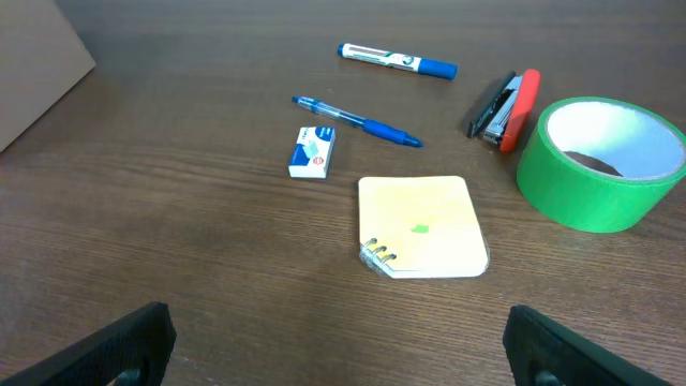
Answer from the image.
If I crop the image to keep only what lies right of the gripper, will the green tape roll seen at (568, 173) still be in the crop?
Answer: yes
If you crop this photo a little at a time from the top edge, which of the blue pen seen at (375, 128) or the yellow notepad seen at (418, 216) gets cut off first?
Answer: the blue pen
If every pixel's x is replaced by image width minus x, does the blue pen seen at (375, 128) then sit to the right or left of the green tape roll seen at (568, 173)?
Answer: right
